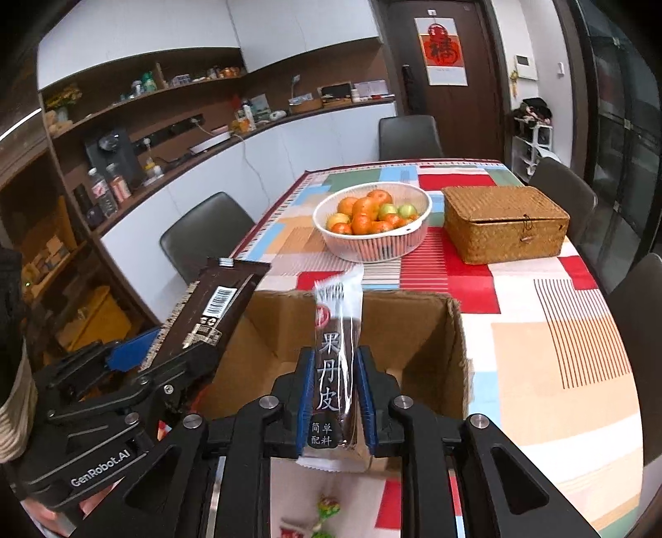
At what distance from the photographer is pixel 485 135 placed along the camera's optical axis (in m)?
1.667

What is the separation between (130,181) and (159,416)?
56.07 inches

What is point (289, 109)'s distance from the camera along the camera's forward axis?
1707 millimetres

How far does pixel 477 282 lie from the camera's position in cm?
38.9

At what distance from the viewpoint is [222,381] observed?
0.239 metres

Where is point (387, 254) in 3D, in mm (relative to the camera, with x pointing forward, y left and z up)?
(469, -98, 58)

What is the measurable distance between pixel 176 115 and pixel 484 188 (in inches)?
71.17

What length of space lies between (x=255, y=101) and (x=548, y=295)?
2.436m

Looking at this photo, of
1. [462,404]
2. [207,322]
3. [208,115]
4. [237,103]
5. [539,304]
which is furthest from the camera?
[237,103]

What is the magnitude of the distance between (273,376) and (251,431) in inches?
11.39

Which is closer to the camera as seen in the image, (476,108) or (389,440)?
(389,440)

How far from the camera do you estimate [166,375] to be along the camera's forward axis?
99 millimetres

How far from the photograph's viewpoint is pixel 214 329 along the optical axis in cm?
16.0

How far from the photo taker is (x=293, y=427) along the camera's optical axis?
2.69 inches

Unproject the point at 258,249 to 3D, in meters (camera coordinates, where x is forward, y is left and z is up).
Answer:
(0.634, 0.196, 0.092)

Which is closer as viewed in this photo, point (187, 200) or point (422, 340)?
point (422, 340)

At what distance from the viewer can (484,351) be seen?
0.298 m

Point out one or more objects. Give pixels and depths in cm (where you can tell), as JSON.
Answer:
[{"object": "open cardboard box", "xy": [455, 331], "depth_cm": 18.5}, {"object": "dark chocolate packet", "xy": [215, 306]}, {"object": "lidded wicker box", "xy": [505, 232], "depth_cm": 36.7}]
